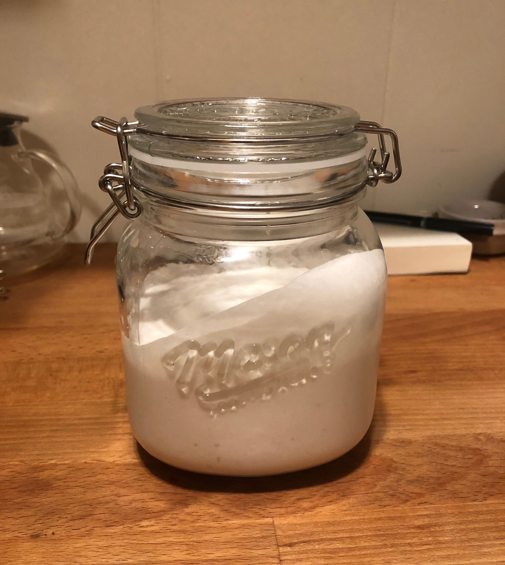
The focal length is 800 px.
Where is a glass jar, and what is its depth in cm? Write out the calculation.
Location: (248, 279)
Edge pixels: (240, 99), (257, 474)
Span in pixels = √((257 - 240)² + (474 - 99)²) = 375 px
True span ≈ 15.7 cm
Distance = focal length · true span / span in pixels = 800 · 15.7 / 375 = 33.5 cm
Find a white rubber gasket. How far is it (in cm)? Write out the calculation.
Location: (243, 165)
Edge pixels: (128, 152), (364, 155)
Span in pixels = √((364 - 128)² + (155 - 152)²) = 236 px
True span ≈ 9.5 cm
Distance = focal length · true span / span in pixels = 800 · 9.5 / 236 = 32.2 cm
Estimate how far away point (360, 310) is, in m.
0.339
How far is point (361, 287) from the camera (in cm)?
34.0
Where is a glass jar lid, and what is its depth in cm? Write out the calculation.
Location: (246, 130)
Edge pixels: (130, 135), (361, 132)
Span in pixels = √((361 - 130)² + (135 - 132)²) = 231 px
True span ≈ 9.4 cm
Distance = focal length · true span / span in pixels = 800 · 9.4 / 231 = 32.6 cm
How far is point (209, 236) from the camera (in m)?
0.336
